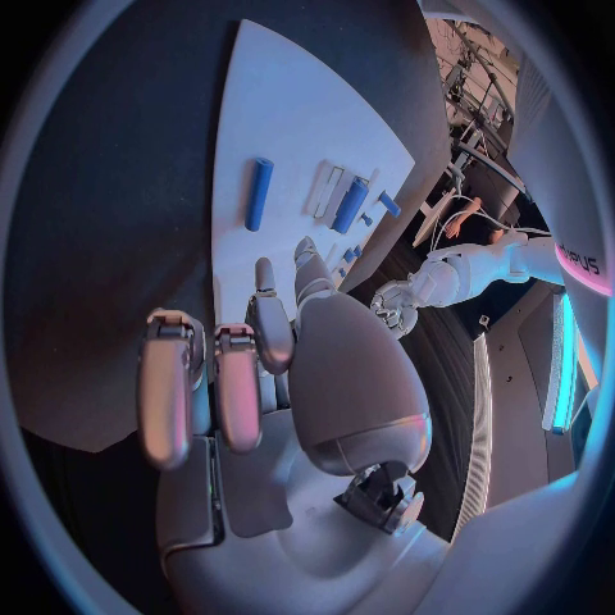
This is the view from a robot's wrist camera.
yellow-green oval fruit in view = no
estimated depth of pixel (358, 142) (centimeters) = 16.0
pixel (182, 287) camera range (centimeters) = 14.7
